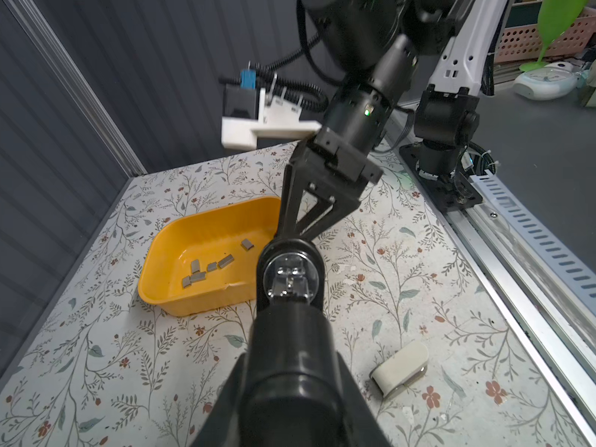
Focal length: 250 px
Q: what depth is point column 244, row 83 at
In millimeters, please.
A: 213 millimeters.
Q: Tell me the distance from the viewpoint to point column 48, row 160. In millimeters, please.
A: 522 millimeters.
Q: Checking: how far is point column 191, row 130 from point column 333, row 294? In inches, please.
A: 24.0 inches.
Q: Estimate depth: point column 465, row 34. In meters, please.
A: 0.356 meters.
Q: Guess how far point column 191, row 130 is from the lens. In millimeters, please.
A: 718 millimeters.
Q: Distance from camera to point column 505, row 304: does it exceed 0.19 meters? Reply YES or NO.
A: YES.
